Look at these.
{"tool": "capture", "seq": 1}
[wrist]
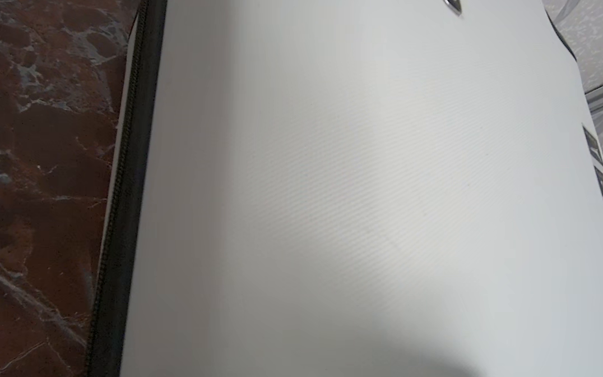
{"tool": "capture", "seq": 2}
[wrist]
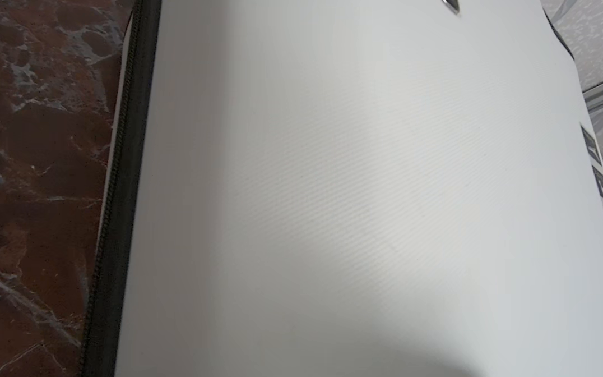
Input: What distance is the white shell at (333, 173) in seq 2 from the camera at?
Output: 95mm
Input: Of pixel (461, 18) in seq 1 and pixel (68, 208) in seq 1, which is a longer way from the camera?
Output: pixel (68, 208) in seq 1
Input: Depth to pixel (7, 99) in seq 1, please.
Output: 248mm
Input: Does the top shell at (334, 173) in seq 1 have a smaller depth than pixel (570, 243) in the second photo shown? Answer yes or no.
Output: yes
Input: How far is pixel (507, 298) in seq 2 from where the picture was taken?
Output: 114mm
